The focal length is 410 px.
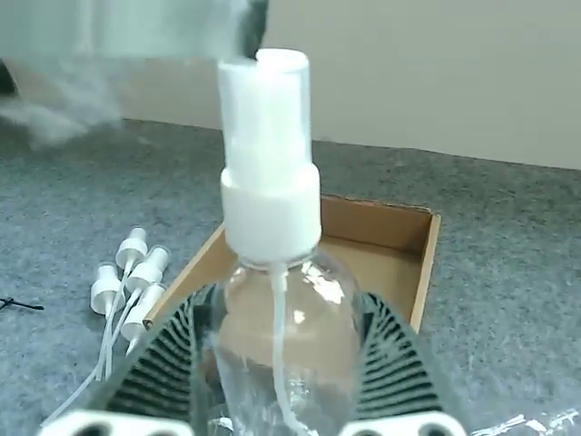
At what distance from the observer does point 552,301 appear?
278 millimetres

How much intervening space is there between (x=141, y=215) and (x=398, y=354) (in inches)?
13.80

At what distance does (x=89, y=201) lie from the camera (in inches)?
16.64

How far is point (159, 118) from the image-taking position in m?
0.564

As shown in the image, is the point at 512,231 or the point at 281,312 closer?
the point at 281,312

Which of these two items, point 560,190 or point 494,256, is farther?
point 560,190

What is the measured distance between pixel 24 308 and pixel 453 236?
339 millimetres

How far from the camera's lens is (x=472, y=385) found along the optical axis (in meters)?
0.235

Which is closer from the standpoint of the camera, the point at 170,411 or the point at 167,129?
the point at 170,411

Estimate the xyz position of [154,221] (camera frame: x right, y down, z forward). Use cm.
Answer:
(-13.7, 0.3, 38.5)

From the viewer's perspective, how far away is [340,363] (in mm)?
105

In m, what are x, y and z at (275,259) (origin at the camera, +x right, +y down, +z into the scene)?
(-0.006, 0.010, 0.096)

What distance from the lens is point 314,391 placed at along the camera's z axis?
4.23 inches

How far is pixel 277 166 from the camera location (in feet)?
0.278

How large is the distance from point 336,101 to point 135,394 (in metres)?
0.413

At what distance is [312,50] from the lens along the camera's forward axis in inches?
16.93

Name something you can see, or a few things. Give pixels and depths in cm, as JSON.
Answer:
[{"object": "box", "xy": [427, 246], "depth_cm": 27.0}, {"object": "upright bottle", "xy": [304, 341], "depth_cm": 10.1}]
